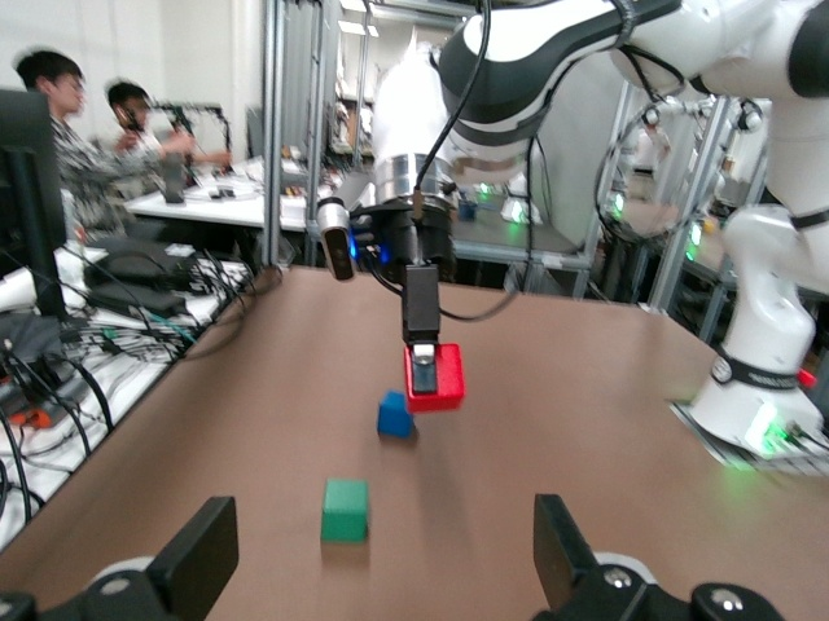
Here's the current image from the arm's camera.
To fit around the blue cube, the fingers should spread 5 centimeters.
